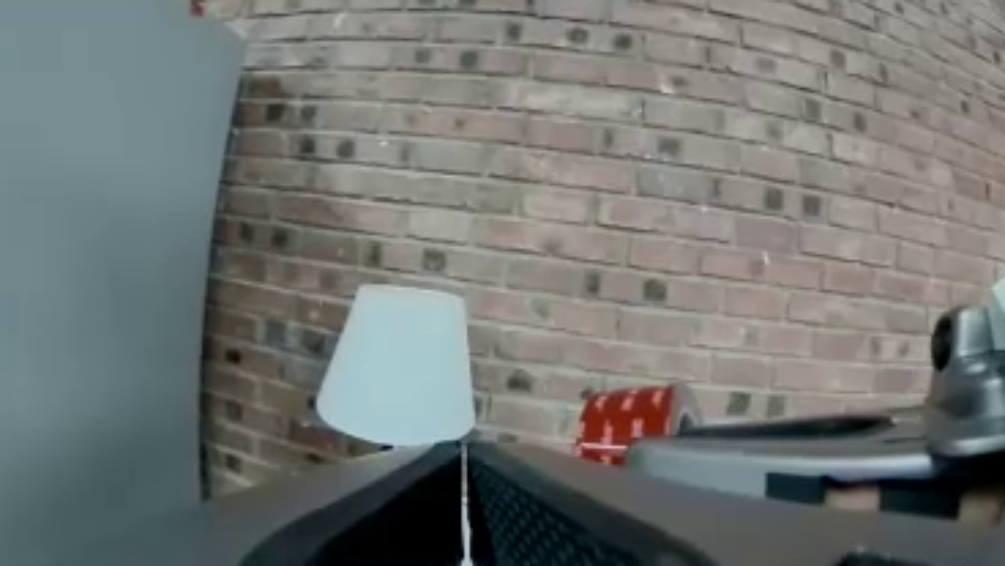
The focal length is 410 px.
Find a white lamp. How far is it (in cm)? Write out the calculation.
Position in the image: (394, 384)
Edges: (331, 365), (468, 365)
Size in pixels = 468 - 331 = 137 px
True size ≈ 17.2 cm
Distance from the camera = focal length × true size / size in pixels = 410 × 17.2 / 137 = 51.5 cm
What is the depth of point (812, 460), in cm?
8.3
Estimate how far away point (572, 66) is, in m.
0.66
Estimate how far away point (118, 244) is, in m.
0.47
